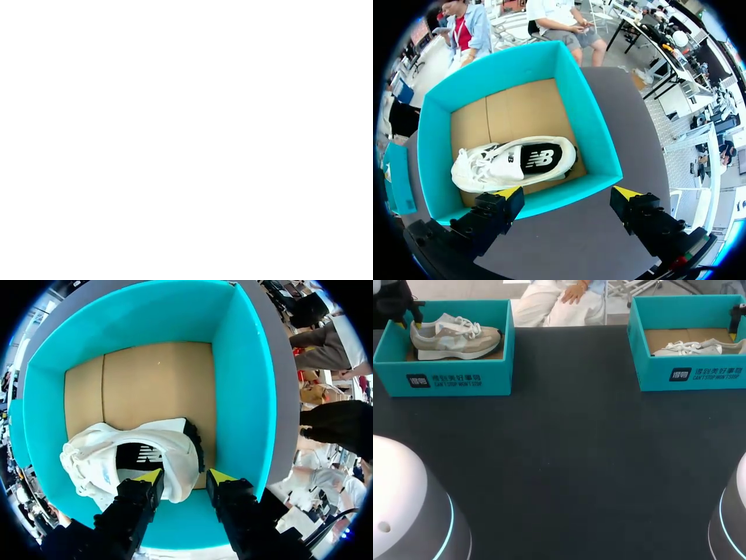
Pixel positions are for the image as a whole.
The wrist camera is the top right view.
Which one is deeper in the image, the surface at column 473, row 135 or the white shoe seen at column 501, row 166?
surface at column 473, row 135
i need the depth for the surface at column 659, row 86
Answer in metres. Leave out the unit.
1.025
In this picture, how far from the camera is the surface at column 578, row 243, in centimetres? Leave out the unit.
25.3
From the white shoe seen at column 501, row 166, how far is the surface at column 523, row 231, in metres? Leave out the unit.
0.196
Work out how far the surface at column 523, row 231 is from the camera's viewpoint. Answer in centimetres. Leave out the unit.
23.7
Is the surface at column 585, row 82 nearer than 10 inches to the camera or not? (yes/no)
Yes
